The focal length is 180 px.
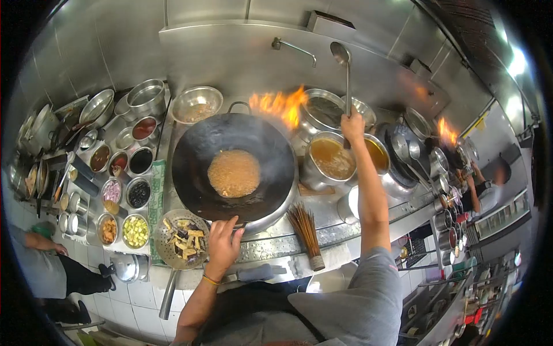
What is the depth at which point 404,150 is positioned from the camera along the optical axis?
0.912 m

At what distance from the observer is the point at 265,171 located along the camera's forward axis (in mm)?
650

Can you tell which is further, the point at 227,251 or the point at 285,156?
the point at 285,156

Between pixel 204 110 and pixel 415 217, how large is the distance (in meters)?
1.419

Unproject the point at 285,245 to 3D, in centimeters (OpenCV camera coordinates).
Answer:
(4.7, 32.7, 68.8)

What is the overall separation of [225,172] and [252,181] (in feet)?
0.368

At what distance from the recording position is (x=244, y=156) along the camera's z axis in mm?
709

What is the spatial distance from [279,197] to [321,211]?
29.2 centimetres

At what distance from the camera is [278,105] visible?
659mm

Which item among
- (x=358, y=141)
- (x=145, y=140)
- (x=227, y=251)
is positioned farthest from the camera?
(x=145, y=140)

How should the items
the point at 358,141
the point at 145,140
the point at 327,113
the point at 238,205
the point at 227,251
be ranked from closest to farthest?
1. the point at 227,251
2. the point at 358,141
3. the point at 238,205
4. the point at 145,140
5. the point at 327,113

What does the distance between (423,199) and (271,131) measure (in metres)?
1.175

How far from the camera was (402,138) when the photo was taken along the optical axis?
0.947 meters

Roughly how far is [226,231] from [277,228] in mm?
354

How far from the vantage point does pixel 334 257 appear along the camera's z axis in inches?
24.50

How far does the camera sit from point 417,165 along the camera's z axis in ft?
2.891

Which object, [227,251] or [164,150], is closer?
[227,251]

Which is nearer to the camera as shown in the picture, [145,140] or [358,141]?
[358,141]

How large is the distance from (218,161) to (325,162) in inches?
16.94

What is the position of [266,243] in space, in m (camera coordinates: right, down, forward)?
(-0.032, 0.311, 0.677)

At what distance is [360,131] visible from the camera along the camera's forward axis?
1.499 ft

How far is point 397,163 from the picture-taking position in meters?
0.825

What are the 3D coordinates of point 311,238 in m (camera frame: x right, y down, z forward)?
(0.145, 0.277, 0.635)
